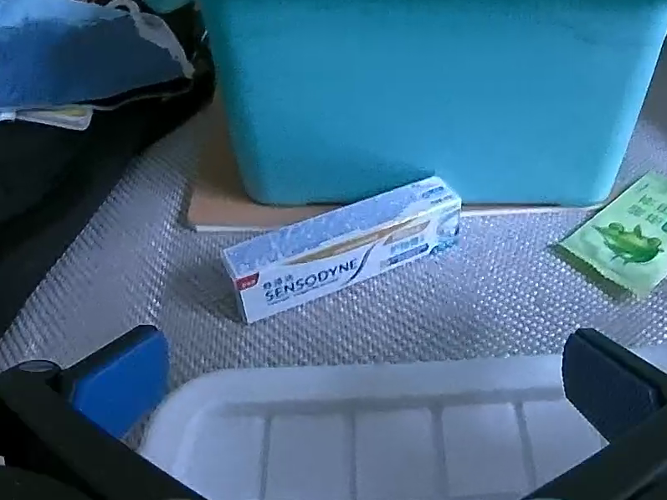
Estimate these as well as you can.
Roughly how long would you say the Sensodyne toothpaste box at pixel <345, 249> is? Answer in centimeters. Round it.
About 12 cm.
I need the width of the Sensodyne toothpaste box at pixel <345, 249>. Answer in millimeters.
About 37 mm.
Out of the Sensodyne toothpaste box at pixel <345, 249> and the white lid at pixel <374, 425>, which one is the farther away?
The Sensodyne toothpaste box.
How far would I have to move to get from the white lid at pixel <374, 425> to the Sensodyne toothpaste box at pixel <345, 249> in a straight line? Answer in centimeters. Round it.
About 9 cm.
